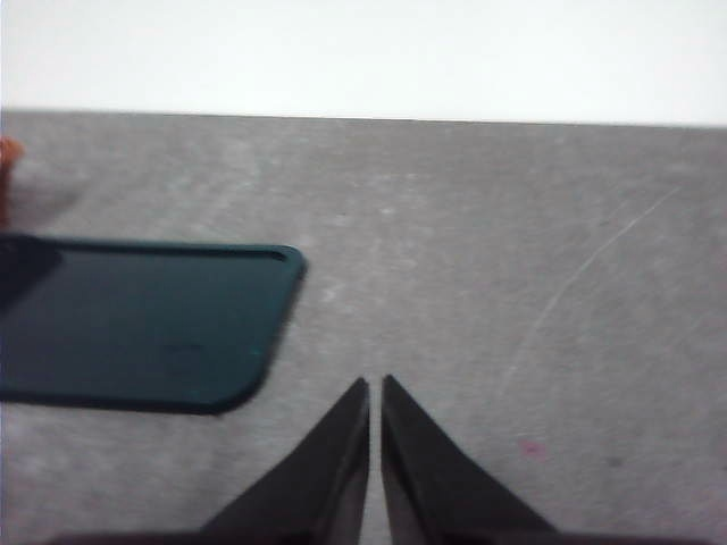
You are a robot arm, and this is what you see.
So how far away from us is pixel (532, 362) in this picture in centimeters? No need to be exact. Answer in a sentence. The depth is 30 centimeters.
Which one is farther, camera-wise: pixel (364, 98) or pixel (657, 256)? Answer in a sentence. The farther one is pixel (364, 98).
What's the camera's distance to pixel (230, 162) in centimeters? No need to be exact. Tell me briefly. About 57 centimeters.
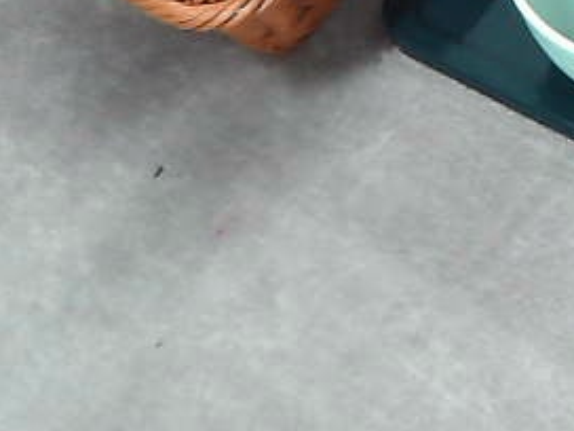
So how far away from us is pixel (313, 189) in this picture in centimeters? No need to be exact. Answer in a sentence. The depth is 37 centimeters.
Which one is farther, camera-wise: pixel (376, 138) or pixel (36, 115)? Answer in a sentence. The farther one is pixel (36, 115).
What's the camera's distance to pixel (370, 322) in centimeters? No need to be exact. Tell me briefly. About 34 centimeters.
